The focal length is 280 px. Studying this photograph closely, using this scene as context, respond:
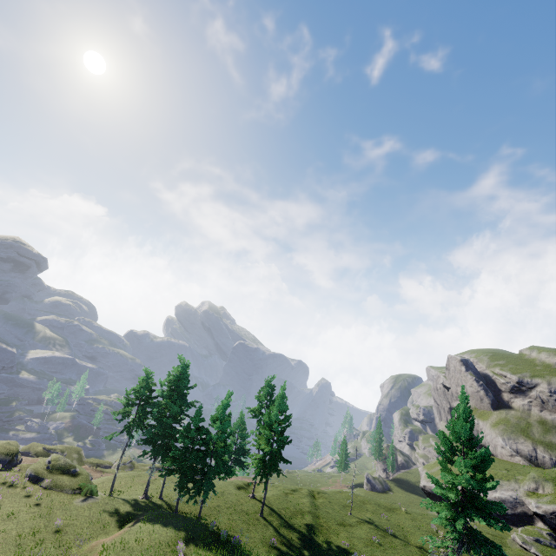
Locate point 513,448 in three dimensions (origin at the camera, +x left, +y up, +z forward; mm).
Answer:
(-43297, -31336, 51031)

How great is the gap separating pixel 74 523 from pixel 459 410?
31.7 m

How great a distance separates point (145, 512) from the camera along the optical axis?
24.3 metres

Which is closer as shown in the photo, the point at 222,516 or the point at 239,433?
the point at 222,516

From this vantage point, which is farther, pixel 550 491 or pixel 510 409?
pixel 510 409

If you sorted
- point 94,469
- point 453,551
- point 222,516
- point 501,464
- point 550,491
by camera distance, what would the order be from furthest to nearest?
point 94,469 > point 501,464 > point 550,491 > point 222,516 > point 453,551

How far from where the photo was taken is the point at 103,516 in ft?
77.1

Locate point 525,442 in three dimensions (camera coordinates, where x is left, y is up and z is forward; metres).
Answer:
(-45.73, -30.46, 51.44)

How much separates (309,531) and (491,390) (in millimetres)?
58605

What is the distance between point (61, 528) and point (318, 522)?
2437 centimetres

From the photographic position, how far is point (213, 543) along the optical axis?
2023cm

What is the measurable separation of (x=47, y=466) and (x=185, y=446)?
14.9 metres

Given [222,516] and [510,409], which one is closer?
[222,516]

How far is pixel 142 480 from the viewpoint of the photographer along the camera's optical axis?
34.0 metres

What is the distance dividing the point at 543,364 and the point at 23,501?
297 ft

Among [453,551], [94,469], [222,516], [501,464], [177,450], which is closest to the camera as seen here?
[453,551]

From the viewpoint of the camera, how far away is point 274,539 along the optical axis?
1009 inches

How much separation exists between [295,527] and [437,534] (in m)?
17.5

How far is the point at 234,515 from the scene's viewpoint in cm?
2842

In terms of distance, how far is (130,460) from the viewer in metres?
58.7

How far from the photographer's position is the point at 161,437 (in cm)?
2808

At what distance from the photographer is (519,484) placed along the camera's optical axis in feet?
132

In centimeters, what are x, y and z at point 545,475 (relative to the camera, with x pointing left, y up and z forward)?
(-3766, -2786, 3919)
